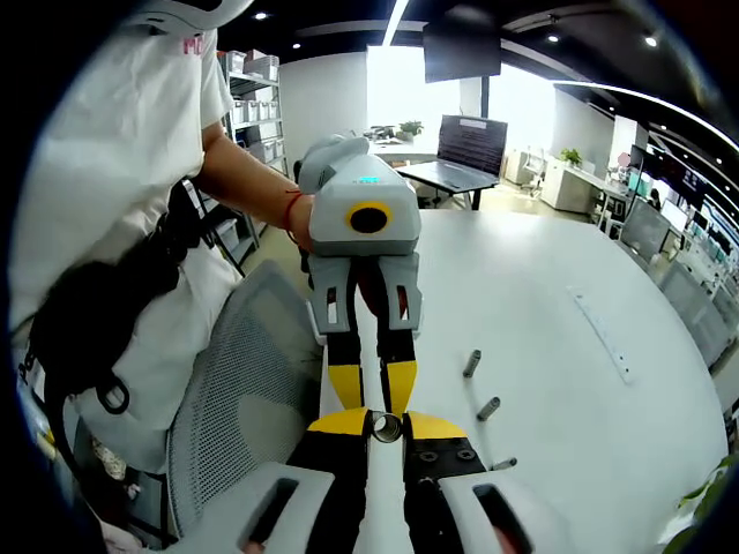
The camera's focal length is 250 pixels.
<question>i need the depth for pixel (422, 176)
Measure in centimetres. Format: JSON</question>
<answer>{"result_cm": 80.2}</answer>
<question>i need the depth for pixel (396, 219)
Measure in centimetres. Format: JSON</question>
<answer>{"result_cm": 14.8}</answer>
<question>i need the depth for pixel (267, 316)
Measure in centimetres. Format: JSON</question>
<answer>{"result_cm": 33.7}</answer>
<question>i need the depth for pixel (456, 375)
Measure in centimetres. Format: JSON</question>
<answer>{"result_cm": 34.5}</answer>
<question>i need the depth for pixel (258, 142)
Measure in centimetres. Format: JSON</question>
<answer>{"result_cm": 210.2}</answer>
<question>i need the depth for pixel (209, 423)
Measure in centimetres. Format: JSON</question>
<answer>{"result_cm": 18.4}</answer>
